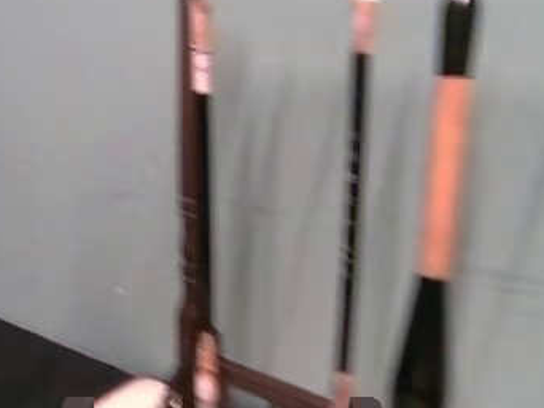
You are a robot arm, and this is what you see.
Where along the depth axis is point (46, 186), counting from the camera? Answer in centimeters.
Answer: 57.9 cm
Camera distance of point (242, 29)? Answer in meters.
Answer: 0.435 m
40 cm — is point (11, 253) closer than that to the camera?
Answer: No
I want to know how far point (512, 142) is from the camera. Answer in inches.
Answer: 14.3 in
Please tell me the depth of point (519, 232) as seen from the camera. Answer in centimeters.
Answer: 37.2 cm
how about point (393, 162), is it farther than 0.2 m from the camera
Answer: Yes
